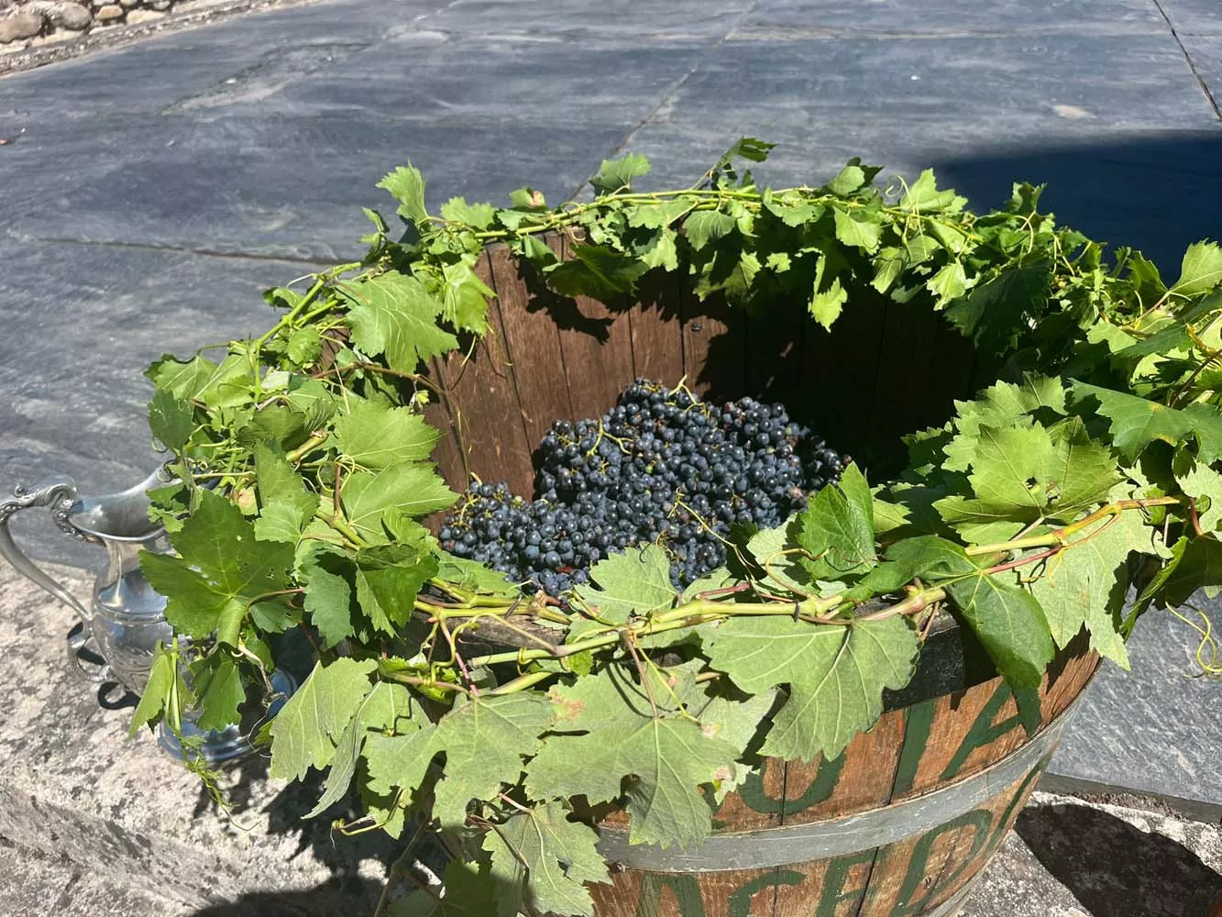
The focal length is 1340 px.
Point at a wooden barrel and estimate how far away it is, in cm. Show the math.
Location: (700, 354)
Edges: (432, 373), (989, 369)
Span in pixels = √((989 − 432)² + (373 − 369)²) = 557 px
Actual span ≈ 57.1 cm
Distance = focal length × actual span / span in pixels = 1340 × 57.1 / 557 = 137.4 cm
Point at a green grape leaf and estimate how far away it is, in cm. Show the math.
Location: (817, 675)
Edges: (711, 666), (909, 680)
Span in pixels = √((909 − 711)² + (680 − 666)²) = 198 px
Actual span ≈ 11.5 cm
Distance = focal length × actual span / span in pixels = 1340 × 11.5 / 198 = 77.8 cm
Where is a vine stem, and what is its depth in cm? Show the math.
Location: (825, 604)
Edges: (473, 663), (1182, 502)
Span in pixels = √((1182 − 473)² + (663 − 502)²) = 727 px
Actual span ≈ 42.4 cm
Distance = focal length × actual span / span in pixels = 1340 × 42.4 / 727 = 78.2 cm
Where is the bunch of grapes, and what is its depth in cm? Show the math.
Location: (645, 490)
Edges: (444, 541), (821, 442)
Span in pixels = √((821 − 444)² + (541 − 442)²) = 390 px
Actual span ≈ 37.6 cm
Distance = focal length × actual span / span in pixels = 1340 × 37.6 / 390 = 129.2 cm
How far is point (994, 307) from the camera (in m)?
1.086
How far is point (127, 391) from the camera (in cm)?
203.7
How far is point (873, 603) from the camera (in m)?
0.780
